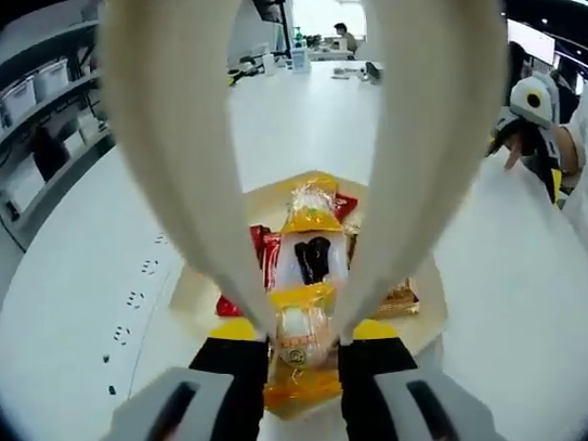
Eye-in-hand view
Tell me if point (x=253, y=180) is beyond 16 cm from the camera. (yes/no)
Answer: Yes.
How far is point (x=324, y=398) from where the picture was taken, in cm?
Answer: 9.4 cm or so.
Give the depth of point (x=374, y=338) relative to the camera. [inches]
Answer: I'd estimate 3.2 in.
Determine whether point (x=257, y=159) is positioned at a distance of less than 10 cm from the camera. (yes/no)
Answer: No.
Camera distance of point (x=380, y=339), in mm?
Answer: Estimated at 80 mm.
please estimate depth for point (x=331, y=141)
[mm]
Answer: 353 mm or so.
